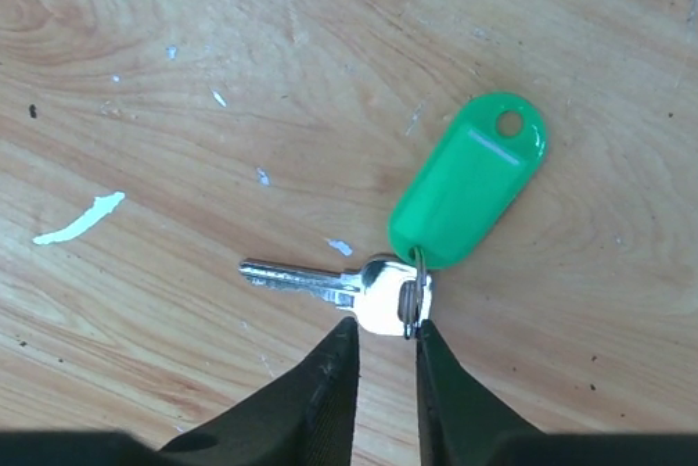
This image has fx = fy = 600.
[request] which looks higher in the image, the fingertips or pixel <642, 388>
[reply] the fingertips
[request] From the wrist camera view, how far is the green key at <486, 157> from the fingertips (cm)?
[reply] ~4.9 cm
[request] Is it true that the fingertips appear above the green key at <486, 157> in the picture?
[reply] no
